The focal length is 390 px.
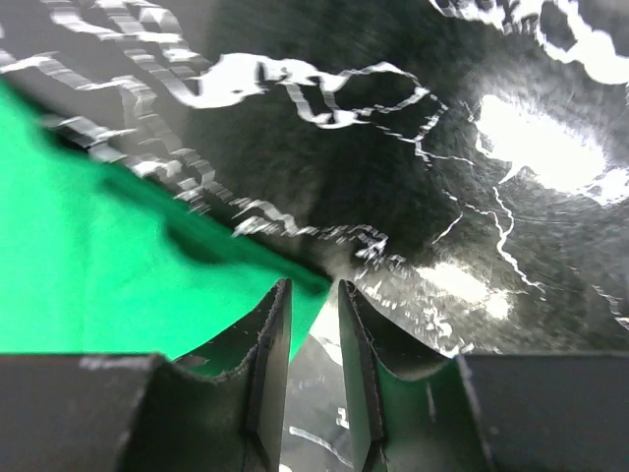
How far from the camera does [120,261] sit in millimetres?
185

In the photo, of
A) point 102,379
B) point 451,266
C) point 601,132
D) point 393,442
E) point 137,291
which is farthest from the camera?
point 137,291

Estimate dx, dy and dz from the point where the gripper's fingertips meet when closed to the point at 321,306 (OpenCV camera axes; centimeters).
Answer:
(0.3, 0.9, 1.7)

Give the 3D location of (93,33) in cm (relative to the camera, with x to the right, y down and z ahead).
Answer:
(-8.4, -7.7, 14.3)

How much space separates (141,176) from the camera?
166mm

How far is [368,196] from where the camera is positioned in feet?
0.467

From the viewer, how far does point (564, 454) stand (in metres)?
0.029

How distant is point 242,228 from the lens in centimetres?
16.3

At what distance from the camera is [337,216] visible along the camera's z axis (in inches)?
5.88

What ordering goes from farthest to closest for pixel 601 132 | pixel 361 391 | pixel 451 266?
pixel 451 266 → pixel 601 132 → pixel 361 391

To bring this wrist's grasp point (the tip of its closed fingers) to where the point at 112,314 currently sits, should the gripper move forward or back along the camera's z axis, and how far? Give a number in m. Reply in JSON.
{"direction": "forward", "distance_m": 0.057}

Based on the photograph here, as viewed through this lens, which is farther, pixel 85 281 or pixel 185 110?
pixel 85 281

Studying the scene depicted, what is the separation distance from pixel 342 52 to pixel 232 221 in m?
0.079

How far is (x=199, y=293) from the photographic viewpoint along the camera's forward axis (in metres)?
0.180

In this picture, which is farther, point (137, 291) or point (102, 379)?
point (137, 291)

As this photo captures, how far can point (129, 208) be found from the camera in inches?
6.64

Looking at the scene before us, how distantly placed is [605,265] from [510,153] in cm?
5.2

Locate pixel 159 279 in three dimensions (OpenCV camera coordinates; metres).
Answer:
(-0.076, 0.019, 0.183)

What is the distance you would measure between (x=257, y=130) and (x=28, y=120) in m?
0.106

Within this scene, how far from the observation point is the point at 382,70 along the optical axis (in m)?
0.122

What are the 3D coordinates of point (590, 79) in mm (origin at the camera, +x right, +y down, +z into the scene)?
(78, -46, 109)

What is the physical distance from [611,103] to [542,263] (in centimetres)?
5.4

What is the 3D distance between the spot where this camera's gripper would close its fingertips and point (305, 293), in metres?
0.013

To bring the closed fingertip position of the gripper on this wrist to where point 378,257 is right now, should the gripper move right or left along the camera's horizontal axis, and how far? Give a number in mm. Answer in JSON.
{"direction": "right", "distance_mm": 26}

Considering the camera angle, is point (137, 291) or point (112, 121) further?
point (137, 291)

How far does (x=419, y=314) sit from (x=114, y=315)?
159 millimetres

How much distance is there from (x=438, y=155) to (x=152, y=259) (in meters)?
0.132
